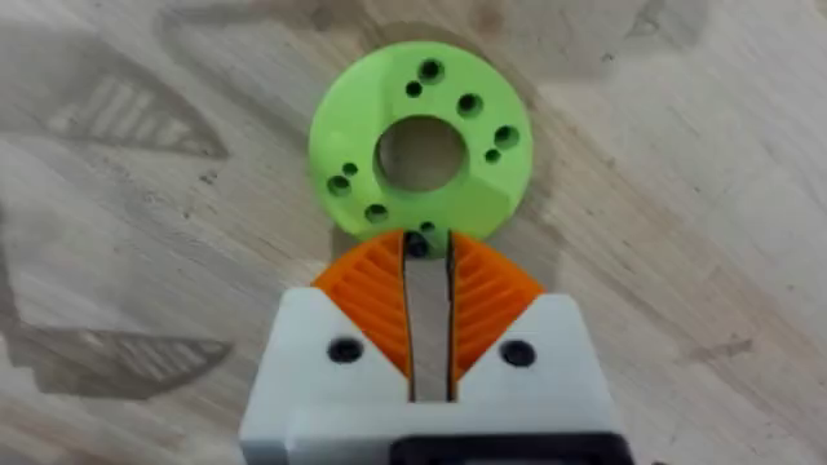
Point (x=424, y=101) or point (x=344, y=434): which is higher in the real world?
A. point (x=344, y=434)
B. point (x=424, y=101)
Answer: A.
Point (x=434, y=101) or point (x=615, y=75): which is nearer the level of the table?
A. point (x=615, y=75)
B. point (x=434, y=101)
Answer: A.
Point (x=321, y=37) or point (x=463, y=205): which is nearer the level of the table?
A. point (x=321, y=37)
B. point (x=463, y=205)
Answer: A.
